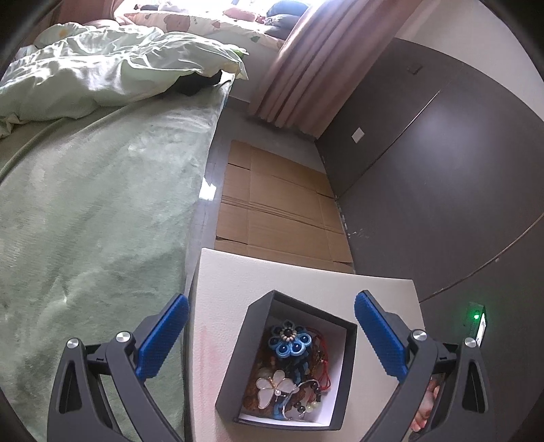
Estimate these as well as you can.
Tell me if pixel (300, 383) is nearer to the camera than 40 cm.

Yes.

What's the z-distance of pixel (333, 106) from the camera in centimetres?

131.1

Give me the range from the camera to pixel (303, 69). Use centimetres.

103.6

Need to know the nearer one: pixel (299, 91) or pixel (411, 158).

pixel (411, 158)

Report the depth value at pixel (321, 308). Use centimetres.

26.3

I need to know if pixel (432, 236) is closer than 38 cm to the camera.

No.

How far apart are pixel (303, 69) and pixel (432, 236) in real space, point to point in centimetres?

122.4

